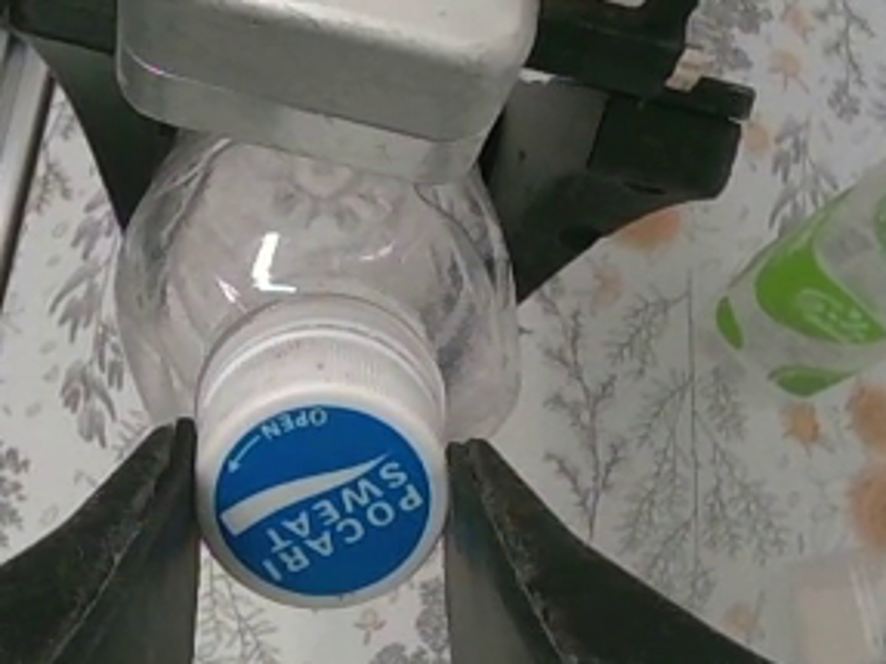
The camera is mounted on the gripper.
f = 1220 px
### Which has the larger distance to the camera, the small green bottle or the white bottle cap?
The small green bottle.

### Quick check: width of the white bottle cap, in centimetres?
2.7 cm.

### How far are the white bottle cap at (322, 489) and the small green bottle at (859, 282) from each other, in centimetres?
34.9 cm.

